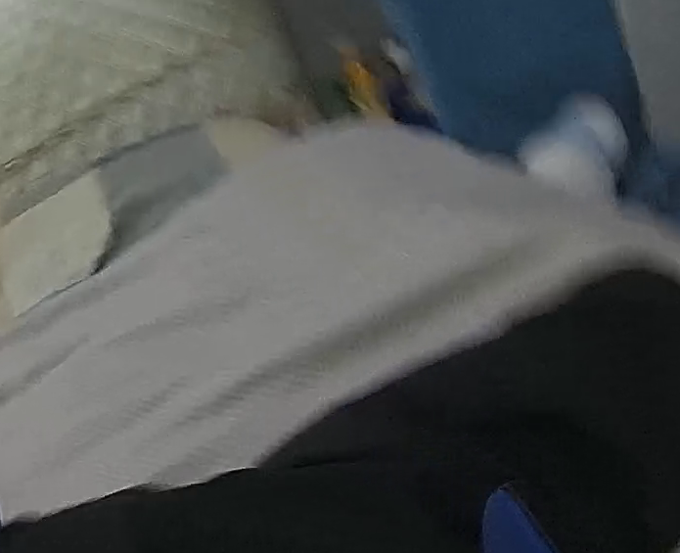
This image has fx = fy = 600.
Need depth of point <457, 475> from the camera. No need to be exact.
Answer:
24 centimeters
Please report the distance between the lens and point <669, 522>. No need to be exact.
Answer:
22 centimeters
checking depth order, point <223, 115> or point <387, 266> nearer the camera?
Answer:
Point <387, 266>
